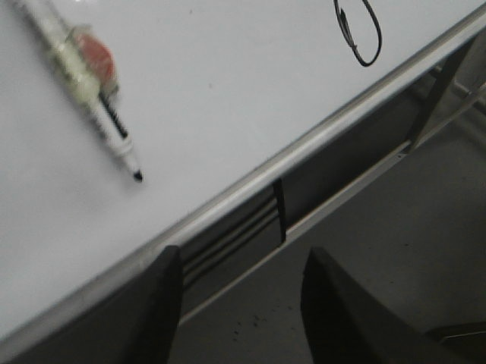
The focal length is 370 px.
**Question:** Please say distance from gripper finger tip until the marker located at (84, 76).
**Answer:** 13.8 cm

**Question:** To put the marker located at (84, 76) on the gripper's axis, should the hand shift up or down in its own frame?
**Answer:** up

